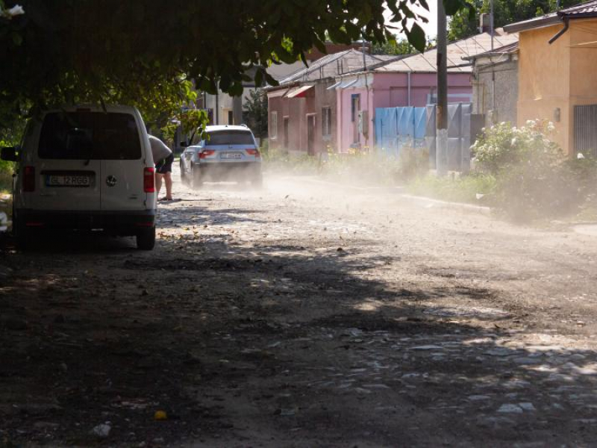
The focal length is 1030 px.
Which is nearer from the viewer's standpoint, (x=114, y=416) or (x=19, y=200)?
(x=114, y=416)

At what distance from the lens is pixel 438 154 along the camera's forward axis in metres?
24.9

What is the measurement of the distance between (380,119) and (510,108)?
317 inches

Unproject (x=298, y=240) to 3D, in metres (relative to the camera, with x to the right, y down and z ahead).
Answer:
(-0.01, 0.23, 14.22)

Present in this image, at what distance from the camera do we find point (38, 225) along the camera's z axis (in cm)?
1245

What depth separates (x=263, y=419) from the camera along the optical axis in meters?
5.30

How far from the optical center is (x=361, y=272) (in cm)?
1077

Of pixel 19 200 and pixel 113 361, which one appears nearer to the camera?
pixel 113 361

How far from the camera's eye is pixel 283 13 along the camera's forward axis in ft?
25.4

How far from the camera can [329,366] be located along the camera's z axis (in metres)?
6.45

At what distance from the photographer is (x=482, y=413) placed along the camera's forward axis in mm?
5281

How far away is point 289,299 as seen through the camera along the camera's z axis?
9.13 meters

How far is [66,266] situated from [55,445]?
22.6 ft

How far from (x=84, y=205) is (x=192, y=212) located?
7.58 metres

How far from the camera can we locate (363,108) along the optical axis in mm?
39978

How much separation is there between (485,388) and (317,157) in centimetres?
3678

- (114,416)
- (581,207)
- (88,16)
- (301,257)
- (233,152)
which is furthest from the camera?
(233,152)

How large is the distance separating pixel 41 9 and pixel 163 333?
252cm

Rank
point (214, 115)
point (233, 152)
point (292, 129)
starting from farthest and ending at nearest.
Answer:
1. point (214, 115)
2. point (292, 129)
3. point (233, 152)

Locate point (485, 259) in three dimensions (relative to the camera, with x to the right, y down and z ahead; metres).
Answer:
(2.16, 0.41, 11.87)

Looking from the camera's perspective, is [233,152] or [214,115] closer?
[233,152]

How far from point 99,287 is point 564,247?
20.5 feet

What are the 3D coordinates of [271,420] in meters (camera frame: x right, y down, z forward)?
(-0.14, 1.01, 5.28)
